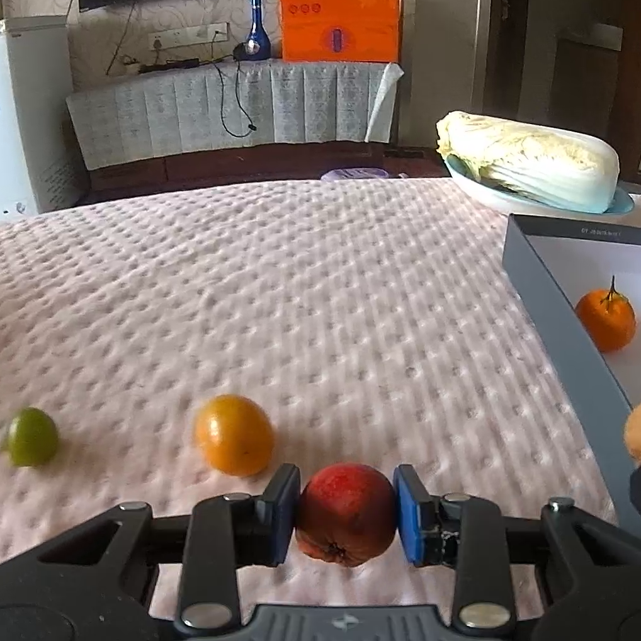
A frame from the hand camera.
Always grabbing the rightmost remaining item in view, which of the cabbage or the orange-yellow fruit seen at 233,436 gets picked second?

The orange-yellow fruit.

Suppose the red fruit seen at 346,512 and the cabbage traded spots. Would the red fruit seen at 346,512 then be nearer the camera than the cabbage?

No.

Would the lens need a shorter focus distance for the cabbage than for the small green fruit seen at 29,437?

No.

Ranking the objects by how close they appear to the image's bottom edge, closest first, does the small green fruit seen at 29,437 rank above the cabbage?

Yes.

Would pushing the cabbage to the right, as seen from the camera, move it toward the orange-yellow fruit seen at 233,436?

No.

Once the photo is flipped left to right, which side of the frame holds the small green fruit seen at 29,437, left or right?

Right.

